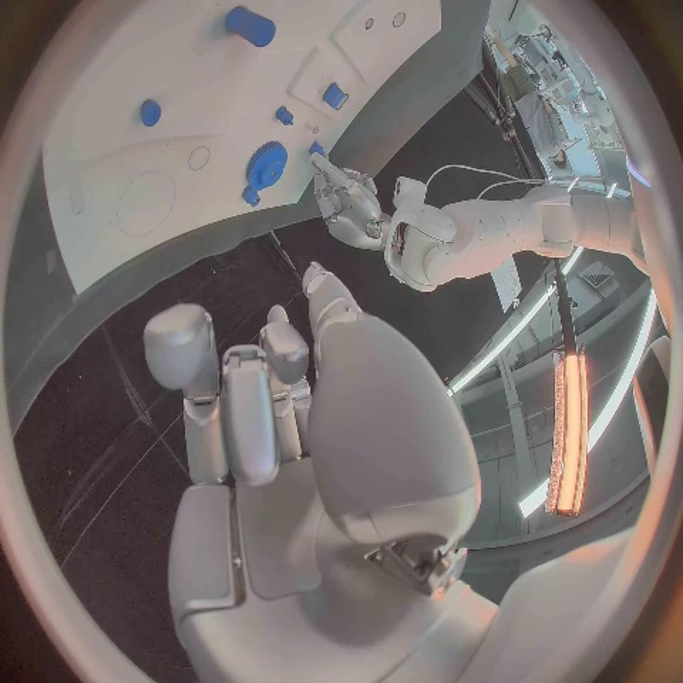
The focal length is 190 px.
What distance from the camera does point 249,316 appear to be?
76.4 centimetres

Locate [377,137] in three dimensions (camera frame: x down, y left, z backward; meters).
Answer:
(-0.398, -0.101, -0.360)

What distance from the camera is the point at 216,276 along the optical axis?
26.91 inches

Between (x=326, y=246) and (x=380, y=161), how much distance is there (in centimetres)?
47.3

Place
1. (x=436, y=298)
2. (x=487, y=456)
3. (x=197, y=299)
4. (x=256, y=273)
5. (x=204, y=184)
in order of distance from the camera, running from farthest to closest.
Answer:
(x=487, y=456) → (x=436, y=298) → (x=256, y=273) → (x=197, y=299) → (x=204, y=184)

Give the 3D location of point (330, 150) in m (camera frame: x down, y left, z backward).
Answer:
(-0.287, 0.010, -0.291)

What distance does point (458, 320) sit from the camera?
996mm

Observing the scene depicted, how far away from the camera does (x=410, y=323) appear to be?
1.032 meters

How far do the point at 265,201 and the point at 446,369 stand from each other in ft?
3.870

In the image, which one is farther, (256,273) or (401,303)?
(401,303)

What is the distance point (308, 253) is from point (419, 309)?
647 mm

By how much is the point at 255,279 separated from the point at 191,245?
60.5cm

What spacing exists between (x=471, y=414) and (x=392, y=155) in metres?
2.750

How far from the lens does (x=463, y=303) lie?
97.0cm

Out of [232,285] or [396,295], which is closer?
[232,285]

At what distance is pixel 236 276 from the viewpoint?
738 mm

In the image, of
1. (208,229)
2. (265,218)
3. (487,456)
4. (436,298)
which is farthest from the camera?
(487,456)

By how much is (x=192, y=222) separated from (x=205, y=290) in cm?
58.2

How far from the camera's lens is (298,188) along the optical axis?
1.094 feet

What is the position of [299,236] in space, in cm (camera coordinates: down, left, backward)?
(-41.7, 18.3, -89.5)

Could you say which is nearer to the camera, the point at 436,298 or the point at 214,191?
the point at 214,191

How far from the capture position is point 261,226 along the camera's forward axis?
0.346 metres

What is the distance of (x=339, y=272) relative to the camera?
979 mm
